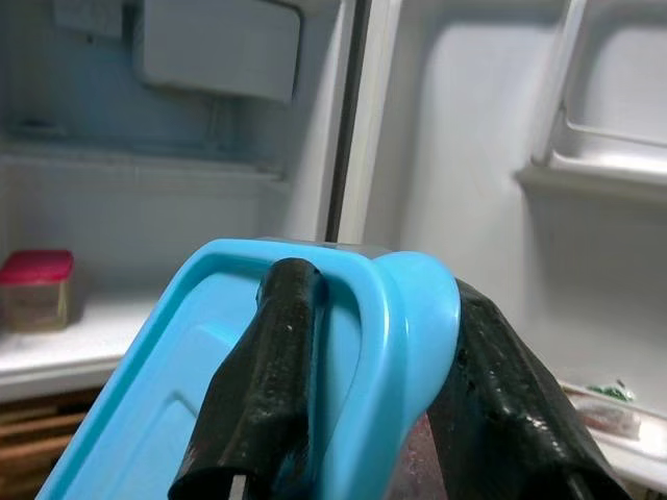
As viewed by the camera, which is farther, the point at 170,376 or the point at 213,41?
the point at 213,41

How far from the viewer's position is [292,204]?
0.57 metres

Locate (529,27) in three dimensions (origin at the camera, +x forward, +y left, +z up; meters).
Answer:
(0.380, -0.177, 0.197)

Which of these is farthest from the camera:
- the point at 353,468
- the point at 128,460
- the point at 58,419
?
the point at 58,419

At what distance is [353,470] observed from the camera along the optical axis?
0.205ft

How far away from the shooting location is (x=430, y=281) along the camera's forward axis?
0.08m

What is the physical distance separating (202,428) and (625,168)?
403 mm

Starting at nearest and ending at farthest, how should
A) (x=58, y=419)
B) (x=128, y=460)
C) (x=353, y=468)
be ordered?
(x=353, y=468), (x=128, y=460), (x=58, y=419)

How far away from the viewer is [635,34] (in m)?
0.36

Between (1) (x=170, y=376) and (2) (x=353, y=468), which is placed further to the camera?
(1) (x=170, y=376)

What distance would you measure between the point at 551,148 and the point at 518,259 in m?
0.11

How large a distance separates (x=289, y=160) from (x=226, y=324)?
466mm

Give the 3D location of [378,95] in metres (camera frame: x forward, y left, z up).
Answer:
(0.426, -0.045, 0.151)

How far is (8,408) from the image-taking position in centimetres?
41.4

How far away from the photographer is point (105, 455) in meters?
0.13

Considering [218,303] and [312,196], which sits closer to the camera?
[218,303]

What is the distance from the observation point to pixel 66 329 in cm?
47.9

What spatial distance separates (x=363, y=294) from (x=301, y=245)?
0.04 meters

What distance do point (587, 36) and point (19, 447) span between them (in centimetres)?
61.9

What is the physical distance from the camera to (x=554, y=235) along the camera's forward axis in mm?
416

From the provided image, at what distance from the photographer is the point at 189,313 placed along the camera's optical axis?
0.15 m

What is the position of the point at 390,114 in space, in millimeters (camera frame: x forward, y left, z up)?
(415, -55, 129)

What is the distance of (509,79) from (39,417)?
1.843 feet
